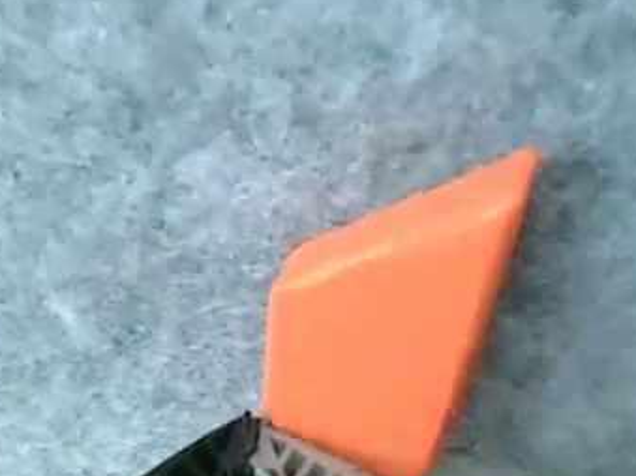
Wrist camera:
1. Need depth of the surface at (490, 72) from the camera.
roughly 8.6 centimetres
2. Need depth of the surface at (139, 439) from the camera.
roughly 13.4 centimetres
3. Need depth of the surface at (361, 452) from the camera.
roughly 11.2 centimetres
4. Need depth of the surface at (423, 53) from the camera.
roughly 8.6 centimetres
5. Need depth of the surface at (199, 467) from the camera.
roughly 11.3 centimetres
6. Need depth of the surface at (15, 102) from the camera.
roughly 9.8 centimetres
